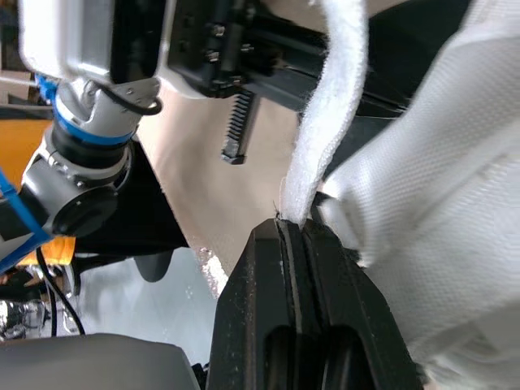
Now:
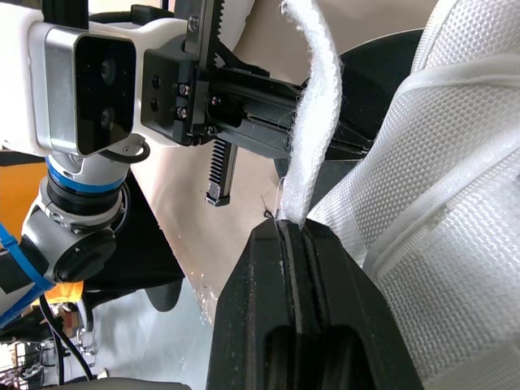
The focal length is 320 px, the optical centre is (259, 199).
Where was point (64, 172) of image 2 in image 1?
[73, 119]
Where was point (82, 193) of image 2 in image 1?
[88, 144]
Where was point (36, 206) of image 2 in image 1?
[39, 155]
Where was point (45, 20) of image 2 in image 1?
out of view
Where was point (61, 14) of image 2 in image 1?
out of view
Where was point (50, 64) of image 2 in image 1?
out of view
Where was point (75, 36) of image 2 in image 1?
out of view
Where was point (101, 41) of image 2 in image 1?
out of view
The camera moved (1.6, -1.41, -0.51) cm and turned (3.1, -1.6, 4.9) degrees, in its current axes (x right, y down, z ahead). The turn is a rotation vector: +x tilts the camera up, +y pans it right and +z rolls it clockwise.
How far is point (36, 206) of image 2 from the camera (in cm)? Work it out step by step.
Same point in image 1: (39, 155)
Lens distortion: small
Without the rotation = (39, 155) rotated by (-3.1, 1.6, -4.9) degrees = (51, 191)
Parallax in x = 51 - 36 = 15 px
Pixels from centre = 51 - 259 = -208 px
Depth = (focal length × move right - pixels from centre × move ahead) / parallax = (320 × 1.6 - (-208) × (-0.51)) / 15 = (512 - 106.08) / 15 = 405.92 / 15 = 27.1 cm
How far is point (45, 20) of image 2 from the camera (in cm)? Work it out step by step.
Same point in image 1: out of view, so can't triangulate
Estimated depth ≈ 10.1 cm
